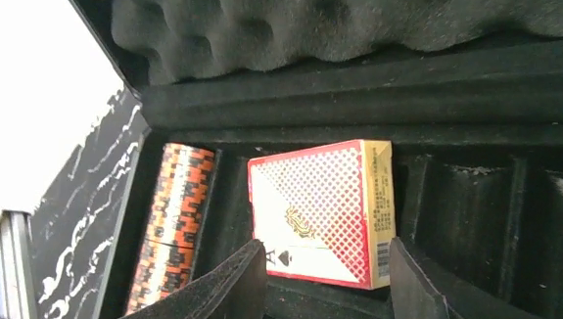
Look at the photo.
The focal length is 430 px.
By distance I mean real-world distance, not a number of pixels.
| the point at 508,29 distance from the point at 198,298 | 14.9 cm |
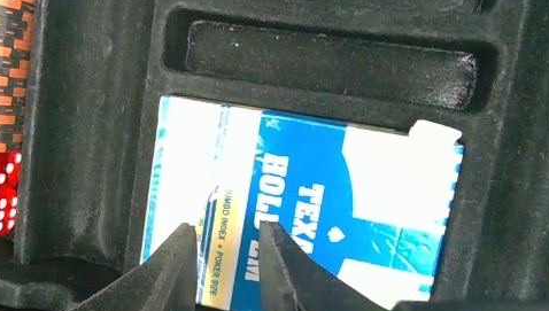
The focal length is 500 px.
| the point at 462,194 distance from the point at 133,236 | 10.4 cm |
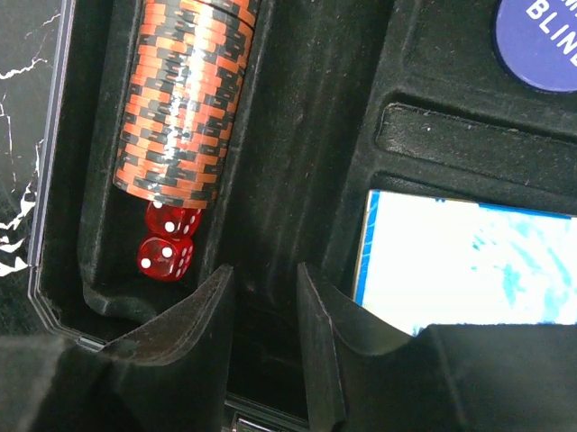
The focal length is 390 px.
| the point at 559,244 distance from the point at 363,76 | 8.3 cm |
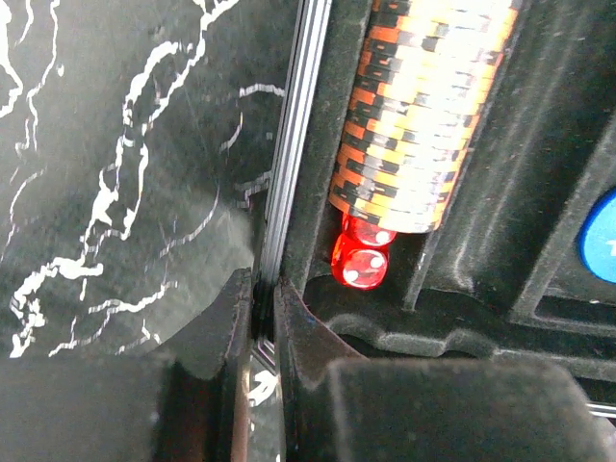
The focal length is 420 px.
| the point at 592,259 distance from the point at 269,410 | 17.4 cm |
